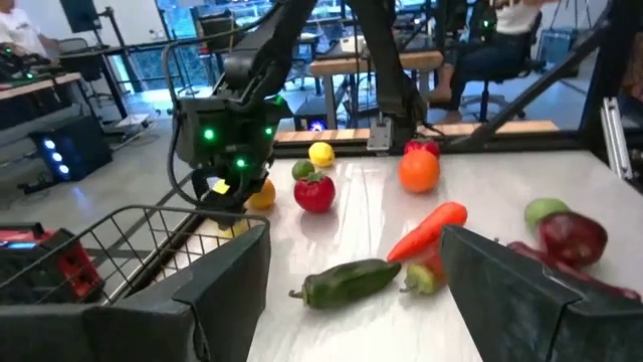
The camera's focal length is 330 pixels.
[INFO] the tomato near (x=313, y=191) approach depth from the fingertips (cm): 40
[INFO] the tomato near (x=313, y=191) left or right of hand: left
